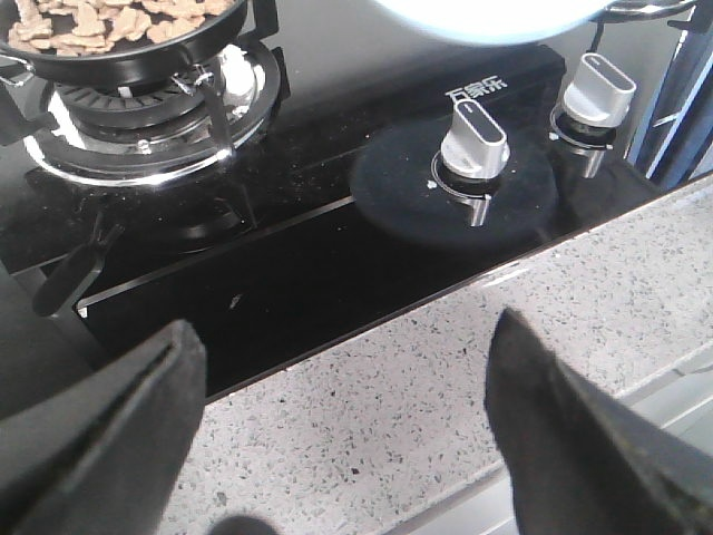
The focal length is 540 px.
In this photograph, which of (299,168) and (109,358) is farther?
(299,168)

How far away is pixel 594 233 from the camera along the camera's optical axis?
1.057 ft

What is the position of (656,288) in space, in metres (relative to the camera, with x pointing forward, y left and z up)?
(0.298, -0.162, -0.024)

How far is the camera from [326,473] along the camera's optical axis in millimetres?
247

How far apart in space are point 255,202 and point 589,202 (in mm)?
205

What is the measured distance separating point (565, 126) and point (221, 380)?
27.4 cm

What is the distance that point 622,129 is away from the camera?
1.219ft

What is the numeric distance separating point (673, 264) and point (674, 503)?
281 mm

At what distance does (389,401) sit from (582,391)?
0.193 meters

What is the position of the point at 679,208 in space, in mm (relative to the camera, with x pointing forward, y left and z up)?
(330, -193, 20)

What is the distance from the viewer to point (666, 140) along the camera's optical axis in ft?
1.194

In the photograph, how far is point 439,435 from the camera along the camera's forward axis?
25.6 cm

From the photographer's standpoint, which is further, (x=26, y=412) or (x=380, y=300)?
(x=380, y=300)

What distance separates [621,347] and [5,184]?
0.381m

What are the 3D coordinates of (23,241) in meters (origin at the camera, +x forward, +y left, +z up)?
(0.327, 0.198, 0.001)

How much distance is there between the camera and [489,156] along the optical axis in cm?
31.5

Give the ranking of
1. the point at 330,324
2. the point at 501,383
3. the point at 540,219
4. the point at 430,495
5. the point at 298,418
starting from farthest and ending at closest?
the point at 540,219, the point at 330,324, the point at 298,418, the point at 430,495, the point at 501,383

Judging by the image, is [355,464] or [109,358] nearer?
[355,464]

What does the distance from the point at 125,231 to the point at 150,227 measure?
1.5 centimetres

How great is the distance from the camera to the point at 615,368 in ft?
0.892

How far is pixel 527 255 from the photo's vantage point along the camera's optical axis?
31.2 cm

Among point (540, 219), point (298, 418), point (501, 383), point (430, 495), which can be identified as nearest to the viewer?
point (501, 383)

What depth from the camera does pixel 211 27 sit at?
311 mm
